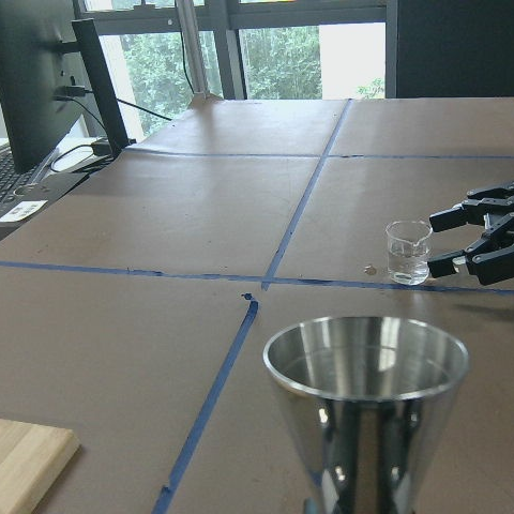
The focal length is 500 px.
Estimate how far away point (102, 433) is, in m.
0.400
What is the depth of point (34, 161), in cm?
83.2
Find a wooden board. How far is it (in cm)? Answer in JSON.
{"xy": [24, 455], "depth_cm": 36.4}
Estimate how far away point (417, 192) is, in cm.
76.0
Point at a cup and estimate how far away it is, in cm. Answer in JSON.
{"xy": [406, 236], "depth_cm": 56.4}
